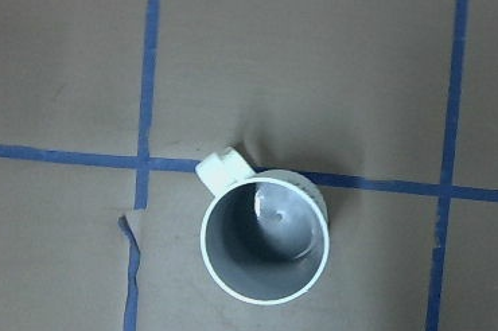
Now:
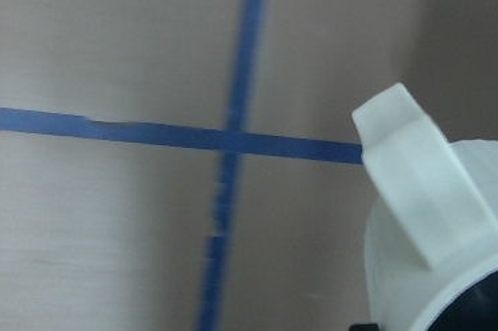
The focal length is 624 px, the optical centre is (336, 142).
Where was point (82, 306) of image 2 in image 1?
[354, 291]
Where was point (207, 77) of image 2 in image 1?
[428, 154]
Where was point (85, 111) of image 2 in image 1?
[361, 174]
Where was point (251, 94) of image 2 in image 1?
[452, 164]
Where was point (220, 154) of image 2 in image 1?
[435, 198]
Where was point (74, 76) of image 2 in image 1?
[356, 155]
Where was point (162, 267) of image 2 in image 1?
[400, 267]
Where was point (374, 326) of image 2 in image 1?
on the gripper
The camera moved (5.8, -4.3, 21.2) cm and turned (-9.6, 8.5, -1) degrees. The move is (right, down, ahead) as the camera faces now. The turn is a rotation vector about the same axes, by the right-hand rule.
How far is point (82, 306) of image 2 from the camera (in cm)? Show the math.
In image 1: (354, 291)
Lens distortion: small
Without the rotation = (354, 291) rotated by (9.6, -8.5, 1) degrees = (260, 184)
Parallax in x = 260 − 82 = 178 px
Pixels from centre = 260 − 336 = -76 px
Depth = (focal length × move right − pixels from centre × move ahead) ÷ parallax = (624 × 5.8 − (-76) × 21.2) ÷ 178 = (3619.2 − (-1611.2)) ÷ 178 = 5230.4 ÷ 178 = 29.4 cm
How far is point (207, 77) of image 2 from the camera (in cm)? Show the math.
In image 1: (428, 154)
Lens distortion: small
Without the rotation = (428, 154) rotated by (9.6, -8.5, 1) degrees = (336, 50)
Parallax in x = 336 − 207 = 129 px
Pixels from centre = 336 − 336 = 0 px
Depth = (focal length × move right − pixels from centre × move ahead) ÷ parallax = (624 × 5.8 − 0 × 21.2) ÷ 129 = (3619.2 − 0) ÷ 129 = 3619.2 ÷ 129 = 28.1 cm
